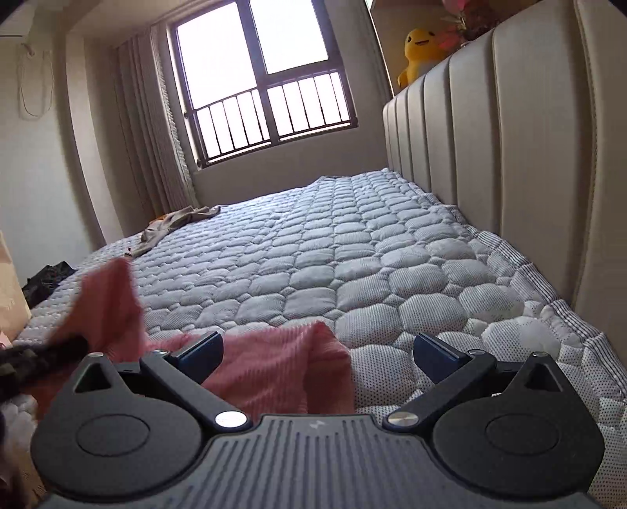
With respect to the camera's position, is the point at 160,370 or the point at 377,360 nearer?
the point at 160,370

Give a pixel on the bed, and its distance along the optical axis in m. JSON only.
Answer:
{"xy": [353, 266], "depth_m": 0.429}

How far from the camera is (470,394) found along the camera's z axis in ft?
0.222

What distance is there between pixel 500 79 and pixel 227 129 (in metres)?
2.303

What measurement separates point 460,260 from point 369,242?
188 mm

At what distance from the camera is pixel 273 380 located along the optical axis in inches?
7.64

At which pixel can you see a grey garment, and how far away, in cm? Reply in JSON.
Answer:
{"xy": [173, 223], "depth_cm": 122.2}

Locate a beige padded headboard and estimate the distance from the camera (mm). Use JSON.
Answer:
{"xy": [510, 176], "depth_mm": 313}

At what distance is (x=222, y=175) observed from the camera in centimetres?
223.1

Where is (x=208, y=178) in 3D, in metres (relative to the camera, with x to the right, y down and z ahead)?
(-0.910, -0.720, 2.245)

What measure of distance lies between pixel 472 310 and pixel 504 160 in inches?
8.53

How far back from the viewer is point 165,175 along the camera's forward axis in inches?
84.32

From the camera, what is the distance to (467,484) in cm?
3.5

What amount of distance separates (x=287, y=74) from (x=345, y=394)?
2.381 meters

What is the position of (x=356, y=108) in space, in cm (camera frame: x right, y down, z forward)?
(29.5, -117.3, 196.3)

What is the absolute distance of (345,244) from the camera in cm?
53.1

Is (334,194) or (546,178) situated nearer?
(546,178)

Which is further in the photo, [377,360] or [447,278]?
[447,278]

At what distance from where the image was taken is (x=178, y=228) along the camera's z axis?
1.219 meters

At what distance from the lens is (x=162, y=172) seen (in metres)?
2.130

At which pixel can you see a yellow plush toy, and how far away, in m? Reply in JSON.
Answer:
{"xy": [421, 51], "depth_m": 0.948}
